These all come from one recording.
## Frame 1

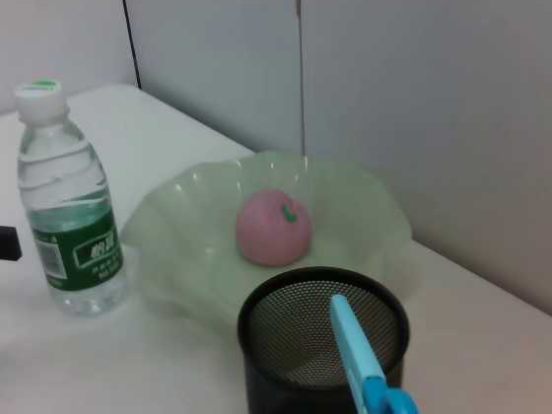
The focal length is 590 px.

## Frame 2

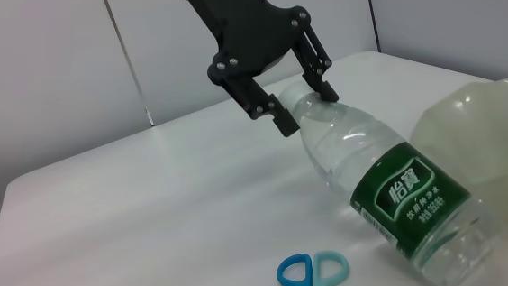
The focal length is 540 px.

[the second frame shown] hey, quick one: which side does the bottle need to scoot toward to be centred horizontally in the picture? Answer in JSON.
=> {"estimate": "left"}
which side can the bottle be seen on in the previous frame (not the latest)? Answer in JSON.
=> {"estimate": "left"}
